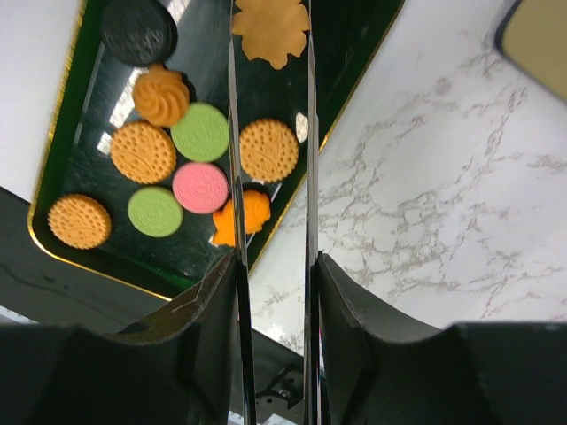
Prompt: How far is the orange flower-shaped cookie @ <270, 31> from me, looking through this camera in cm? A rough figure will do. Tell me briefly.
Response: Estimated at 20 centimeters.

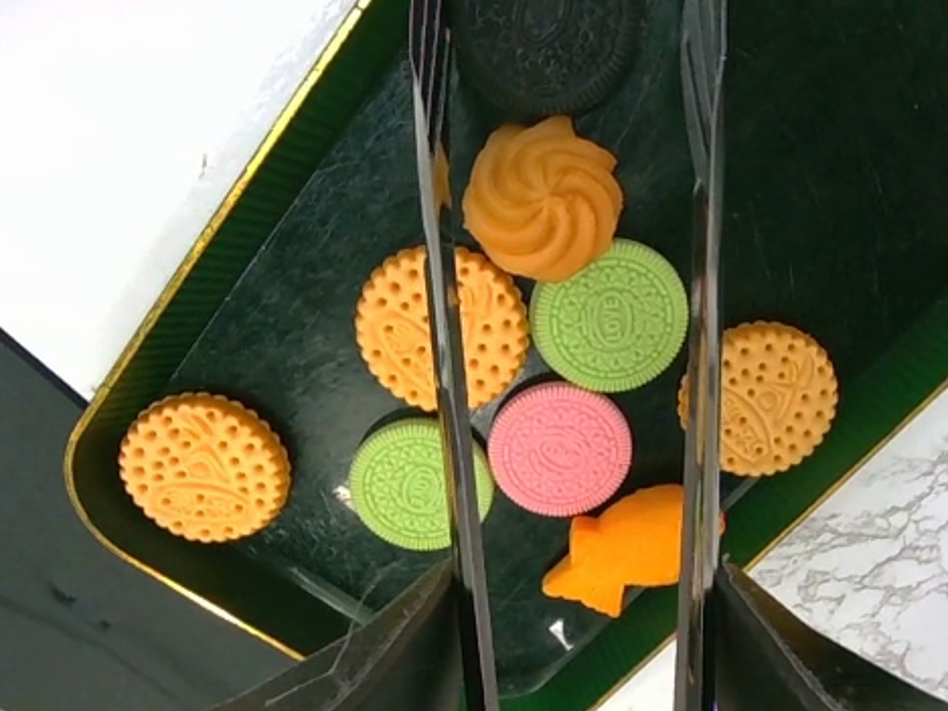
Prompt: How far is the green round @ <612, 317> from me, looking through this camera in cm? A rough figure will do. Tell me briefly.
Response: Estimated at 23 centimeters.

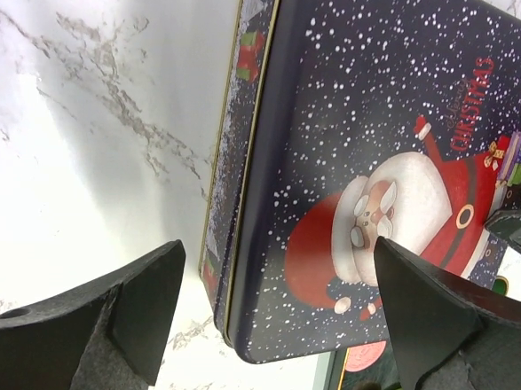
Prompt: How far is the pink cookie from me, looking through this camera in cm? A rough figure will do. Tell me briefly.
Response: Estimated at 30 centimeters.

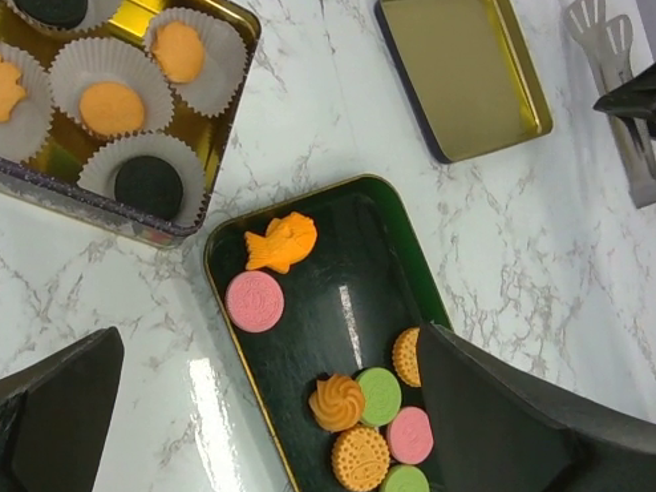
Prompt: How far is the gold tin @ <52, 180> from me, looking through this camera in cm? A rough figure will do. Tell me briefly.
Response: Estimated at 29 centimeters.

